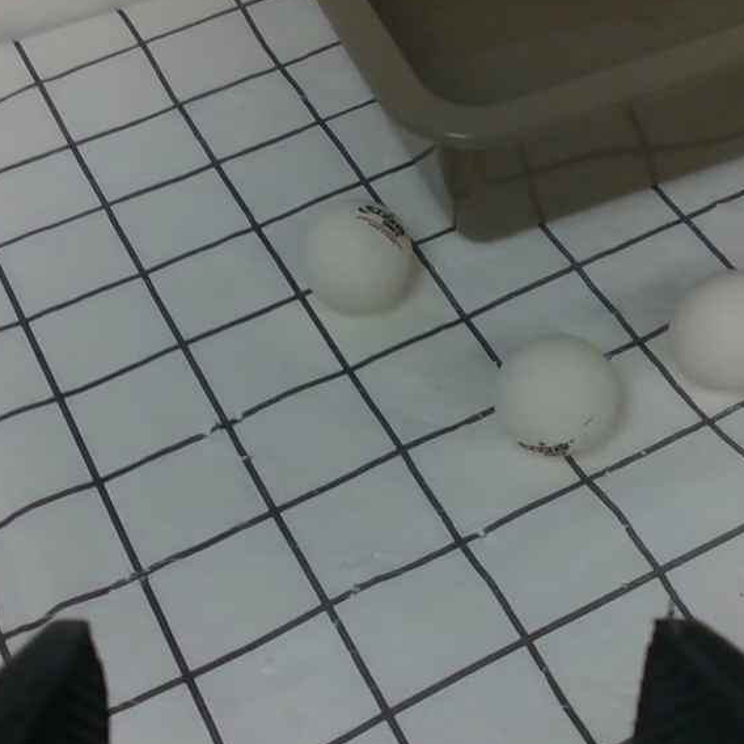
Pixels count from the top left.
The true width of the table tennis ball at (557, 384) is 4 cm.
